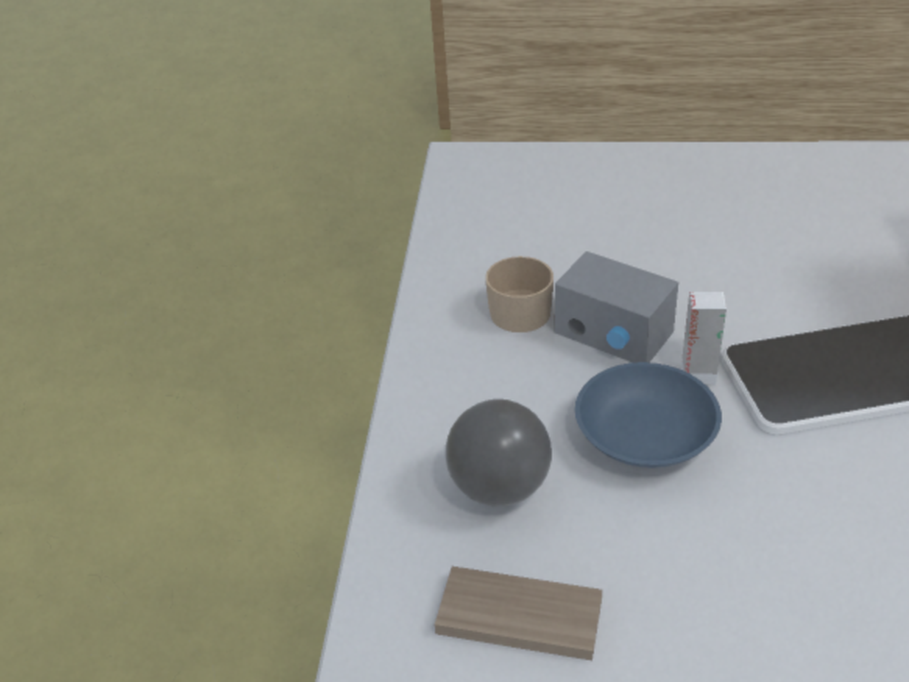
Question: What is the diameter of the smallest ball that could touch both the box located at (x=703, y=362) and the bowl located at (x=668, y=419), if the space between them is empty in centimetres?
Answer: 0.7

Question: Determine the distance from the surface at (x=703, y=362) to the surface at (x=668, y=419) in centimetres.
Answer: 4.2

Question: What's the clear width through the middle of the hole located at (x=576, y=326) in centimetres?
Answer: 1.3

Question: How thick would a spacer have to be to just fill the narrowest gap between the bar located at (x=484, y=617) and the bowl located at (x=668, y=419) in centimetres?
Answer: 7.7

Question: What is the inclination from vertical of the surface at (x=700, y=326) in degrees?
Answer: 0

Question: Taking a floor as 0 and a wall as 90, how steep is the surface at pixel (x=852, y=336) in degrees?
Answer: 0

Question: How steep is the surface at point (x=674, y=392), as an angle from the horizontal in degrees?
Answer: 43

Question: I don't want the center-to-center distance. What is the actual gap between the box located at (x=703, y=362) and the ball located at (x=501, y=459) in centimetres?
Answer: 10.8

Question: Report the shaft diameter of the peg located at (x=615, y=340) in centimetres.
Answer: 1.3

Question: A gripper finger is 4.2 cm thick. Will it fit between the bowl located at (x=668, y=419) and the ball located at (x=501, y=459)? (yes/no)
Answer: no

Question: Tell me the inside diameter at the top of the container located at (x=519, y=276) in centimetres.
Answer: 4.1

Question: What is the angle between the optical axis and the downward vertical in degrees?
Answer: 50

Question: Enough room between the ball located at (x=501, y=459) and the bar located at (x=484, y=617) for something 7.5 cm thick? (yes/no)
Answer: no

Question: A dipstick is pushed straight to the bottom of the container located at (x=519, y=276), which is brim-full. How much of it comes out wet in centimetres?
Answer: 2.5

